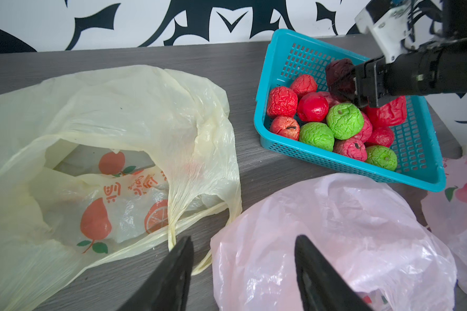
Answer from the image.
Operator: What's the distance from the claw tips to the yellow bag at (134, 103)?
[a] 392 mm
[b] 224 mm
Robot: [b]
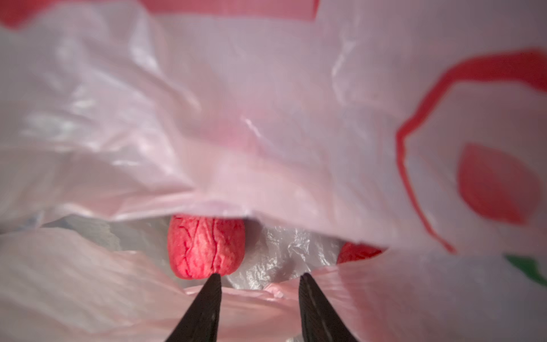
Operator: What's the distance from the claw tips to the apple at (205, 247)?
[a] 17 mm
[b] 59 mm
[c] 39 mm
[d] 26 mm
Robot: [b]
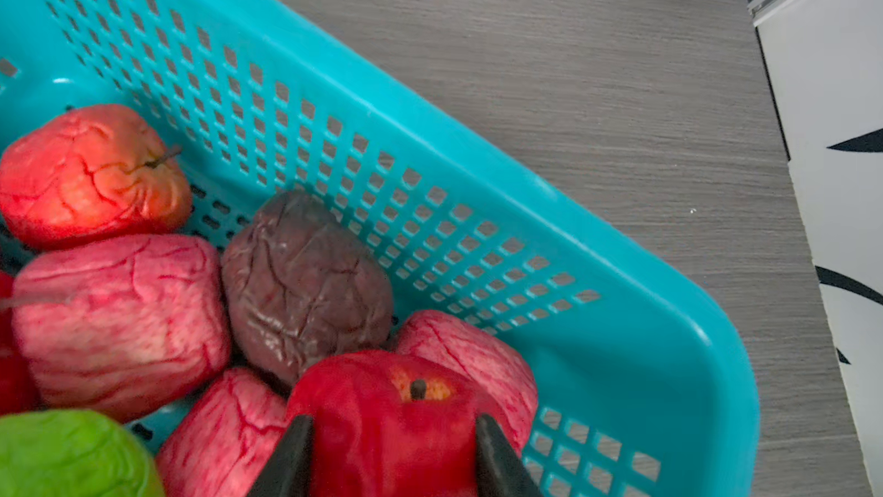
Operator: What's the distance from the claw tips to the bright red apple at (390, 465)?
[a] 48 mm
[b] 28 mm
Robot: [b]
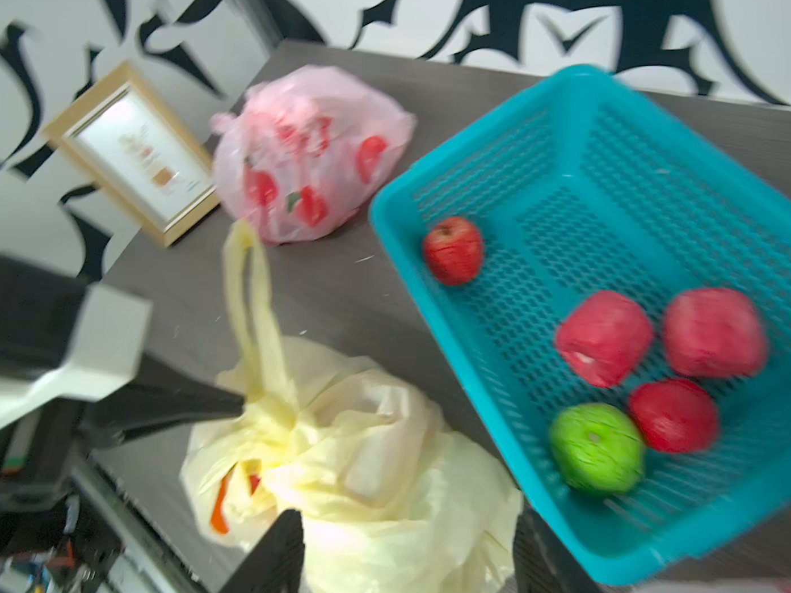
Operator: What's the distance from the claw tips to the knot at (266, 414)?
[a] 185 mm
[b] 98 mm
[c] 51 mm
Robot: [a]
